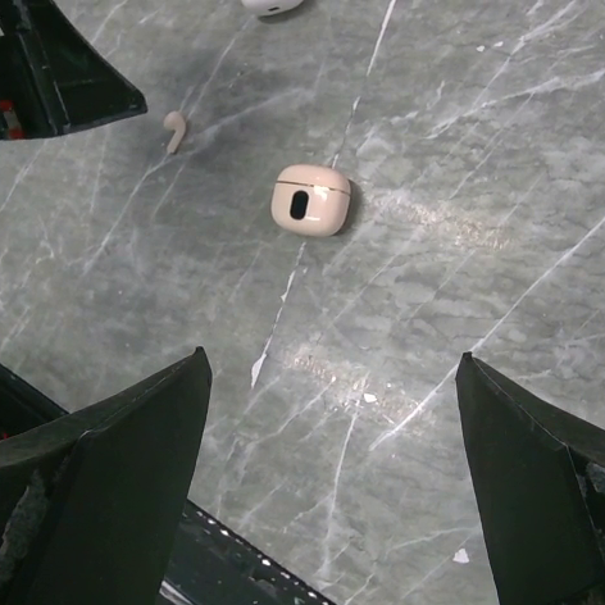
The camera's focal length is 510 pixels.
the beige case at [312, 195] aperture needed:
5.1 cm
the beige case at [312, 195]-the beige earbud at [176, 122] closer to camera:
the beige case
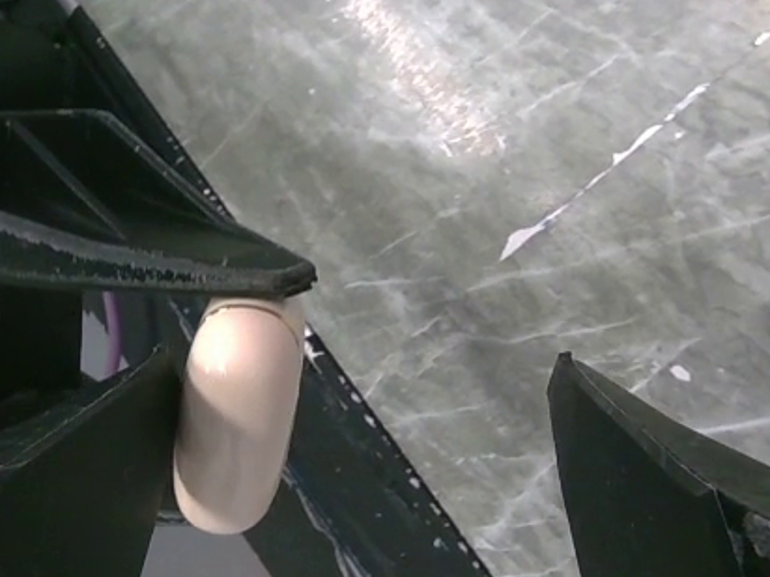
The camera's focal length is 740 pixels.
the beige earbud at [247, 348] aperture needed:
2.2 cm
